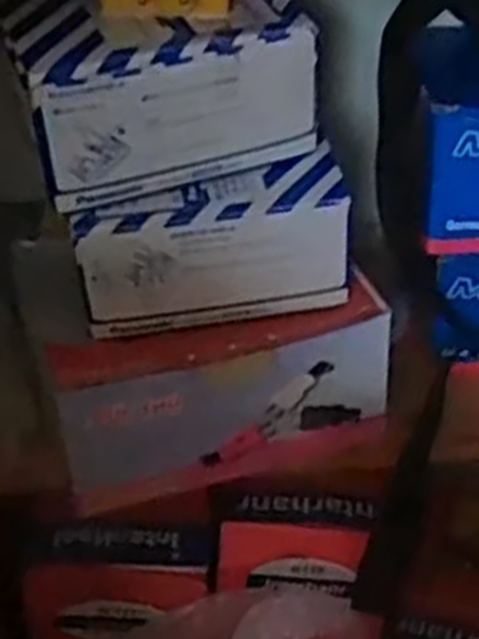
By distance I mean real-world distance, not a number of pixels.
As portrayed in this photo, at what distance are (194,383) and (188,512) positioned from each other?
0.188m

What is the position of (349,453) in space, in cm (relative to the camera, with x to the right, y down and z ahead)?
(6.4, 7.8, 61.9)

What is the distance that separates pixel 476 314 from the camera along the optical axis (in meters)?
0.629

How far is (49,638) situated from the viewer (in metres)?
0.719

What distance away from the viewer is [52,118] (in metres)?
0.498

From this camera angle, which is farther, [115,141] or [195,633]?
[195,633]

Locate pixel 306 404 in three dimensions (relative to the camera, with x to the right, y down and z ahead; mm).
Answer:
(37, 47, 583)

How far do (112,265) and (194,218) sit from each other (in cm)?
4.8

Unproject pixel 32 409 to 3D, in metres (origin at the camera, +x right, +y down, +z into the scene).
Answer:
(-0.116, 0.050, 0.605)

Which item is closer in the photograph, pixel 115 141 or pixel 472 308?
pixel 115 141

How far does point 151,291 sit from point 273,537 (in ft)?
0.723

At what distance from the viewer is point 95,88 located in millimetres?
492

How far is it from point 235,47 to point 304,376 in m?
0.172

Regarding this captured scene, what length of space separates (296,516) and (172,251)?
0.762 feet

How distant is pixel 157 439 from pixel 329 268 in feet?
0.418

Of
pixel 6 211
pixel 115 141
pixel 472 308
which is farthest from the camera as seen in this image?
pixel 6 211

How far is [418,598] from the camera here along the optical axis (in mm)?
753

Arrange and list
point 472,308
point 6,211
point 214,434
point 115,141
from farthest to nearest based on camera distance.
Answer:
1. point 6,211
2. point 472,308
3. point 214,434
4. point 115,141

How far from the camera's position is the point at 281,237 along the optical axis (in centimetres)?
54.7

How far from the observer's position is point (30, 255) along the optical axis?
633mm

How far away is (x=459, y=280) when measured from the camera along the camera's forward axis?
0.615m

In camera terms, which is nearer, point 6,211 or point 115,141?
point 115,141

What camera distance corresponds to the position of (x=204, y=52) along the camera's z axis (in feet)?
1.659
